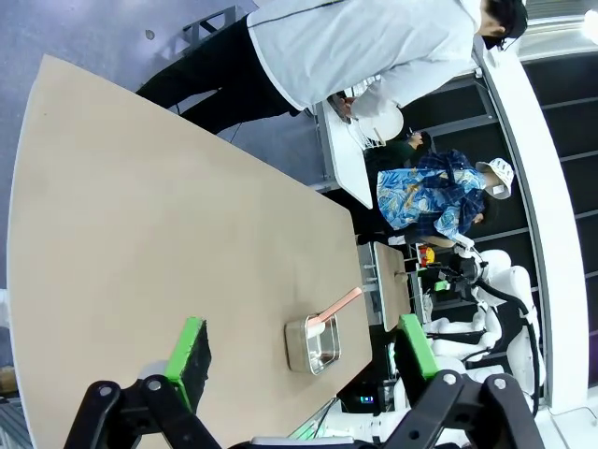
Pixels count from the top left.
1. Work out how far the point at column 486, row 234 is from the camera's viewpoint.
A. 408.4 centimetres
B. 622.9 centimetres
A. 408.4 centimetres
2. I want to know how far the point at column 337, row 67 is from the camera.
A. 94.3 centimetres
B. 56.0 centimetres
A. 94.3 centimetres
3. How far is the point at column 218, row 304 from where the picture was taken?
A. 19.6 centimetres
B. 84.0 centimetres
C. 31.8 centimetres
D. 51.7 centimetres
D. 51.7 centimetres
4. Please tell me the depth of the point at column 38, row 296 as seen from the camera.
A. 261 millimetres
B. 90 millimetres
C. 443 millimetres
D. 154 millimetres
A. 261 millimetres
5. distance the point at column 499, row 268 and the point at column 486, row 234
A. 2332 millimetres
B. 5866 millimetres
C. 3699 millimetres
C. 3699 millimetres
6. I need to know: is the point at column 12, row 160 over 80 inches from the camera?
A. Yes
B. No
B. No
